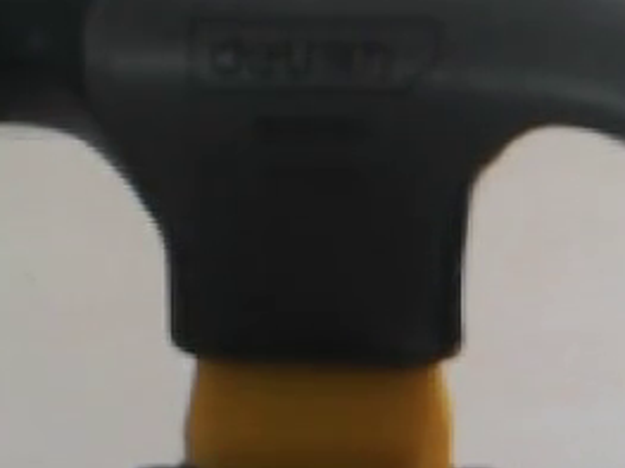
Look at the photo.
* **pixel (x=455, y=193) depth value:** 0.09 m.
* **distance from pixel (x=62, y=193) to pixel (x=543, y=305):** 0.21 m.
* **depth to pixel (x=160, y=300):** 0.44 m.
* **depth gap pixel (x=497, y=321) vs pixel (x=158, y=17):** 0.40 m.
* **depth of pixel (x=288, y=319):** 0.09 m.
* **3D dist pixel (x=160, y=300) to pixel (x=158, y=17):** 0.36 m.
